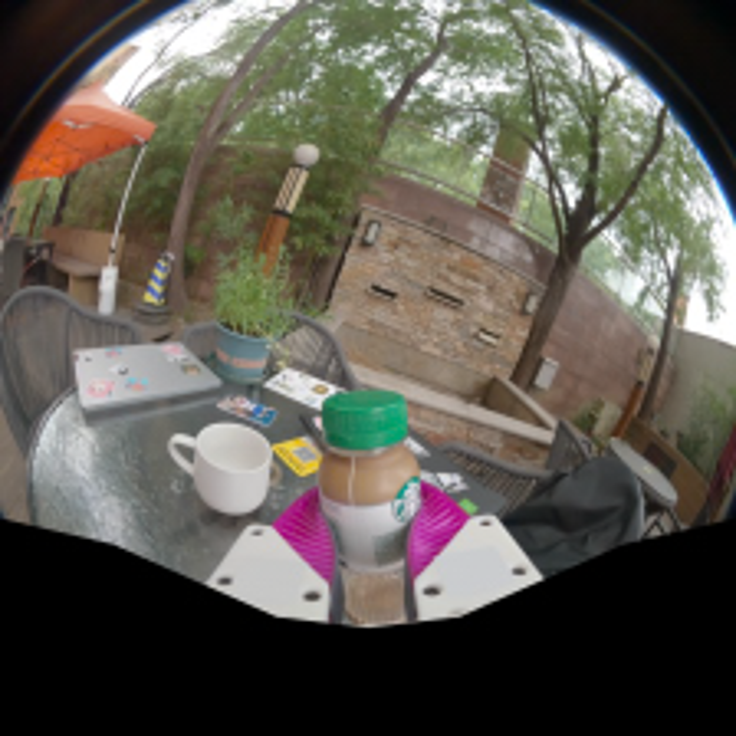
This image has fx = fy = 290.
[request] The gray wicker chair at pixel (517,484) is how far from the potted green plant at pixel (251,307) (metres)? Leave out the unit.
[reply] 0.829
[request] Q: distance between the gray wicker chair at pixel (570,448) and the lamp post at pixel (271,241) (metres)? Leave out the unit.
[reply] 2.591
